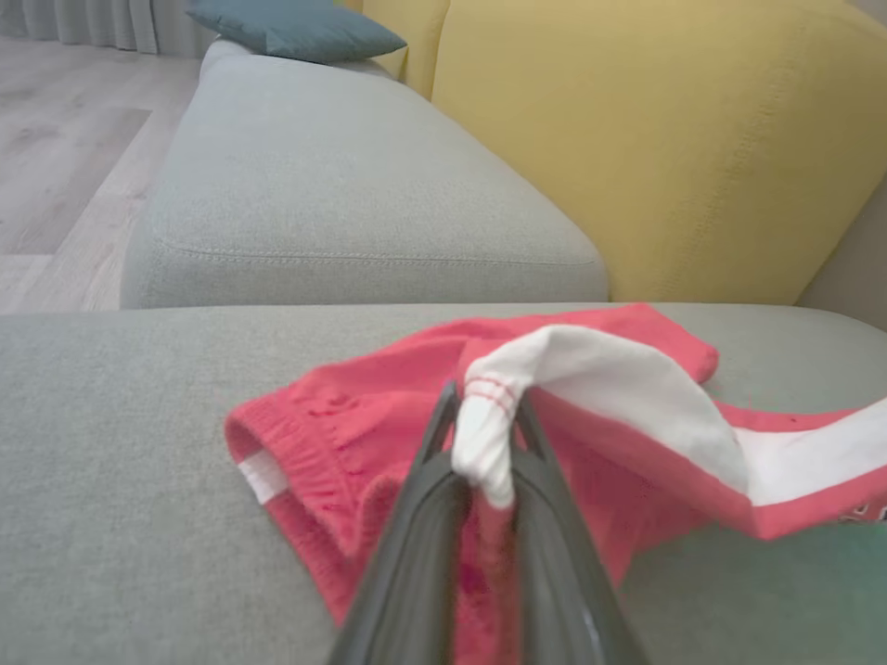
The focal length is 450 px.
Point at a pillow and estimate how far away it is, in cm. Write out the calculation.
Position in the image: (310, 31)
Edge pixels: (216, 31), (391, 31)
Size in pixels = 391 - 216 = 175 px
True size ~ 50.9 cm
Distance from the camera = focal length * true size / size in pixels = 450 * 50.9 / 175 = 130.9 cm
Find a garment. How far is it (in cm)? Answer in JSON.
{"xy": [677, 460], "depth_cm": 13.0}
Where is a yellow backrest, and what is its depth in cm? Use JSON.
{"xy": [698, 117], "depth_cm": 53.0}
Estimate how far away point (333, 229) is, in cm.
46.6
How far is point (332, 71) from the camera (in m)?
1.123
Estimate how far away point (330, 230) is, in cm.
46.5
